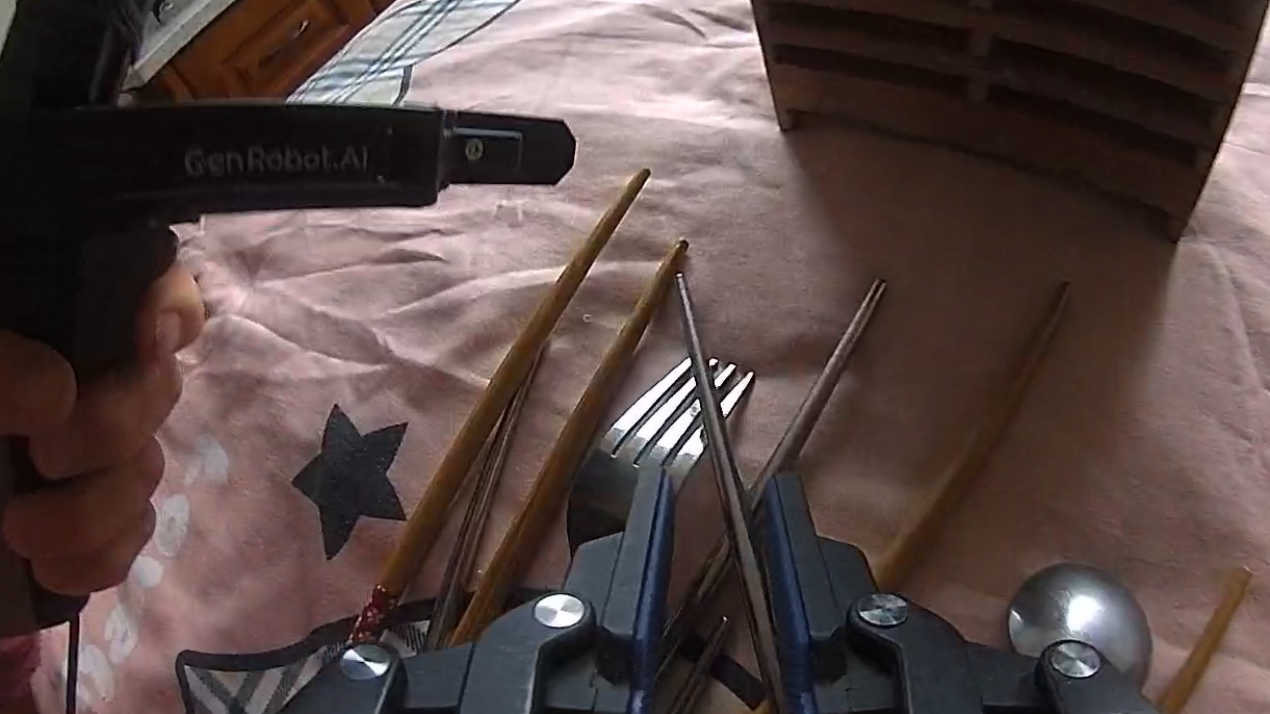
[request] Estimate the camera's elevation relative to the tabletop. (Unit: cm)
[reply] 13.5 cm
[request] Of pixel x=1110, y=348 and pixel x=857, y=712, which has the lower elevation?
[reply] pixel x=1110, y=348
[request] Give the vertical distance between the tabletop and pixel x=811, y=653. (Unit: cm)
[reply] 5.1 cm
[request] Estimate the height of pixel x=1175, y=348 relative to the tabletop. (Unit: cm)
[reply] 0.0 cm
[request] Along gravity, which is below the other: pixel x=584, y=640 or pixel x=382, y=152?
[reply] pixel x=584, y=640
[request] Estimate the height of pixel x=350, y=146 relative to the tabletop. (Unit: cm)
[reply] 8.6 cm
